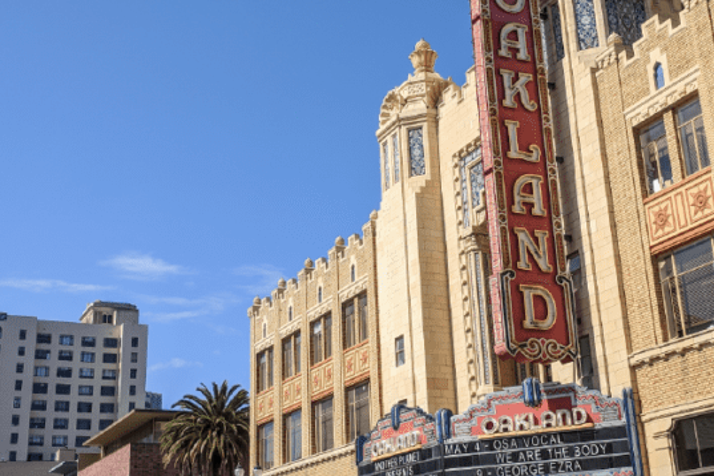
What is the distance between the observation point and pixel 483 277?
106ft

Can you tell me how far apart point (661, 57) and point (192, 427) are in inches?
1420

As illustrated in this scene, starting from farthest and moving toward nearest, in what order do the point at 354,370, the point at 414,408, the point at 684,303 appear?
the point at 354,370 → the point at 414,408 → the point at 684,303

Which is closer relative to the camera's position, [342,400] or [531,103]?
[531,103]

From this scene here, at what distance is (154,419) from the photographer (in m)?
72.3

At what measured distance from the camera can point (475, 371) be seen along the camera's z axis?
1247 inches

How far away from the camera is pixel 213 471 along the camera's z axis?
55.3 meters

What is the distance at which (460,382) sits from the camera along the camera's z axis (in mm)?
32626

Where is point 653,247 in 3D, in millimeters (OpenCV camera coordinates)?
(7599, 245, 26291)

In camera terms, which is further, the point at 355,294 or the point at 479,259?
the point at 355,294

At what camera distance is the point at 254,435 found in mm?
49656

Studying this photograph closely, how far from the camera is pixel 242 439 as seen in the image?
2178 inches

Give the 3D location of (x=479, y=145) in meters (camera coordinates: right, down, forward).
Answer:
(3.98, -3.01, 33.13)

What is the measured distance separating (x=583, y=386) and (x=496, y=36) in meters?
9.98

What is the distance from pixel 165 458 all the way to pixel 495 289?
136 feet

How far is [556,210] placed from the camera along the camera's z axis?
27912 millimetres

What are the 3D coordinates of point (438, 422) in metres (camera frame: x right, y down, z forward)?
(2.22, 5.01, 28.33)

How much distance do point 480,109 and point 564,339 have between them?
6691 millimetres

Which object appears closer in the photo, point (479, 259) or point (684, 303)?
point (684, 303)

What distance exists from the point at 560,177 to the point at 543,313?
15.6ft

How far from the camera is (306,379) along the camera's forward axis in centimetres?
4377

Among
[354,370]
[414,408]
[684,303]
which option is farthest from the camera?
[354,370]

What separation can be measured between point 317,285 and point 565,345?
19008mm
